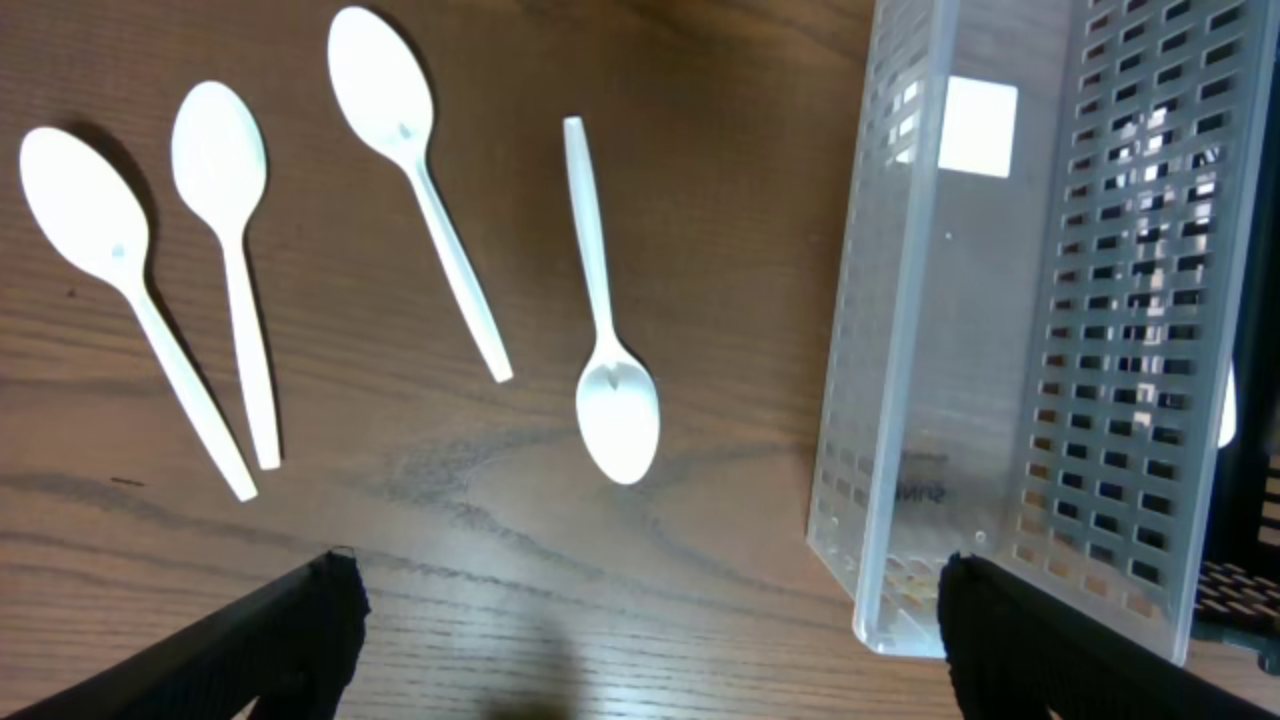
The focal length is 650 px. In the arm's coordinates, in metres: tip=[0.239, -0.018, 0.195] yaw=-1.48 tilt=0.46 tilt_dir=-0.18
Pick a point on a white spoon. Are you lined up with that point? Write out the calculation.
White spoon: at (621, 419)
Spot straight below the gripper: (583, 429)
Offset right in the picture: about 0.018 m
Offset up in the picture: about 0.005 m
Picture right, in the arm's axes = (cos(yaw), sin(yaw)) = (cos(-1.48), sin(-1.48)) = (0.091, -0.996)
Picture up, in the arm's axes = (-sin(yaw), cos(yaw)) = (0.996, 0.091)
Move = offset right * picture right + offset up * picture up = 0.018 * (0.091, -0.996) + 0.005 * (0.996, 0.091) = (0.007, -0.017) m
New position = tip + move = (0.239, -0.018) + (0.007, -0.017) = (0.246, -0.035) m
Distance to move = sqrt(0.007^2 + (-0.017)^2) = 0.018 m
Lined up (within 0.02 m)? 0.018 < 0.02, so yes
